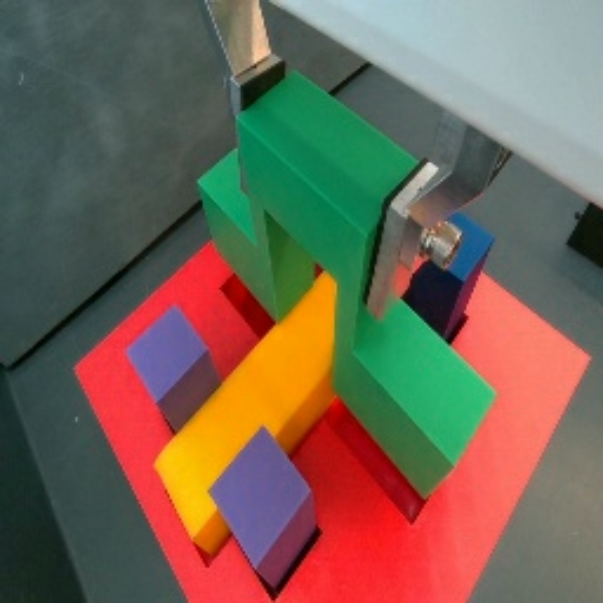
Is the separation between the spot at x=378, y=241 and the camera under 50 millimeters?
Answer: Nope
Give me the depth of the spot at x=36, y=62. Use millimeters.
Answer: 305
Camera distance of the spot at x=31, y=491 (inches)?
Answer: 9.9
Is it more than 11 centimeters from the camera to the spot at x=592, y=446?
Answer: Yep
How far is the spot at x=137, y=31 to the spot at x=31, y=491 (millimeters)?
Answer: 301
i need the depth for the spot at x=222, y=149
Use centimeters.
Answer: 38.1
